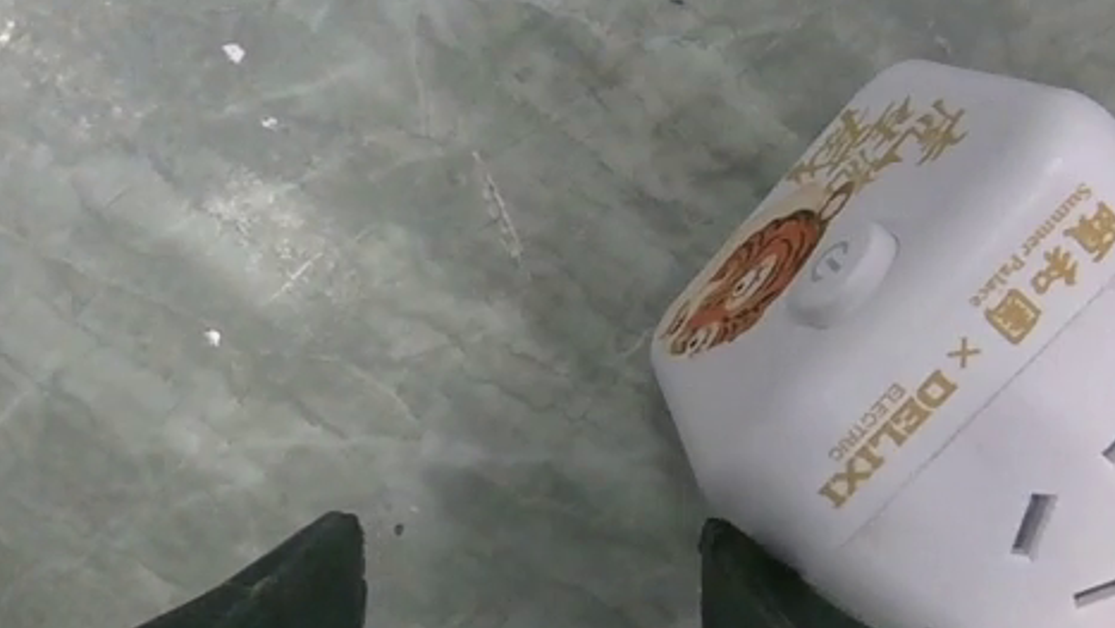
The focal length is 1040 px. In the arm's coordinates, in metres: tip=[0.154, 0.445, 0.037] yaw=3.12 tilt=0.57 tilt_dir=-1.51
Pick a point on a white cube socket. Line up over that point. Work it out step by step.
White cube socket: at (1023, 416)
Going straight down, the gripper lands at: (542, 470)
Gap right in the picture: about 0.054 m
Gap up in the picture: about 0.030 m
Picture right, in the arm's axes = (cos(yaw), sin(yaw)) = (cos(3.12), sin(3.12)) = (-1.000, 0.022)
Picture up, in the arm's axes = (-sin(yaw), cos(yaw)) = (-0.022, -1.000)
Move = gap right * picture right + gap up * picture up = 0.054 * (-1.000, 0.022) + 0.030 * (-0.022, -1.000) = (-0.055, -0.029) m
Target = tip + move = (0.154, 0.445) + (-0.055, -0.029) = (0.099, 0.416) m
Length of the move = sqrt((-0.055)^2 + (-0.029)^2) = 0.062 m
Lined up before the move (within 0.02 m)? 0.062 >= 0.02, so no
